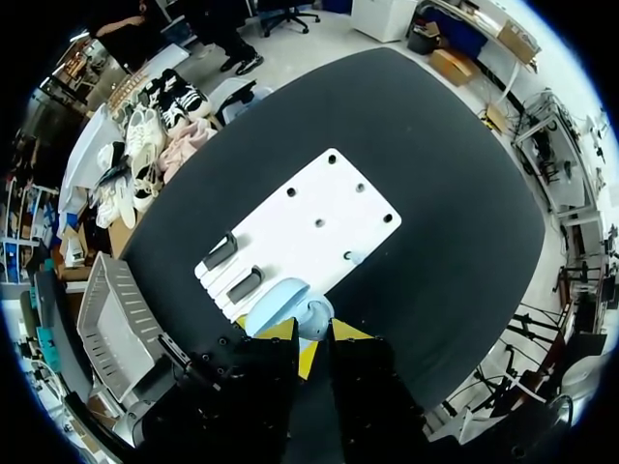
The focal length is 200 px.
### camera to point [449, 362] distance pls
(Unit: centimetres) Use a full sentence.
Relative to the camera, point [449, 362] sits at a depth of 27.1 centimetres.

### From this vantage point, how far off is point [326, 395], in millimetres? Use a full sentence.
The distance from the camera to point [326, 395] is 274 millimetres.

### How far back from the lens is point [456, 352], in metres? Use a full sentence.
From where the picture was taken, point [456, 352] is about 0.272 metres away.

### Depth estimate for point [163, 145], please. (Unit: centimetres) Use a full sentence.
From the lens, point [163, 145] is about 56.7 centimetres away.

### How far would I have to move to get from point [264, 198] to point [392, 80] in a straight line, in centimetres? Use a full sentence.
The direct distance between point [264, 198] and point [392, 80] works out to 37.7 centimetres.

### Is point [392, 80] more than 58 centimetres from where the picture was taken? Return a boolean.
false

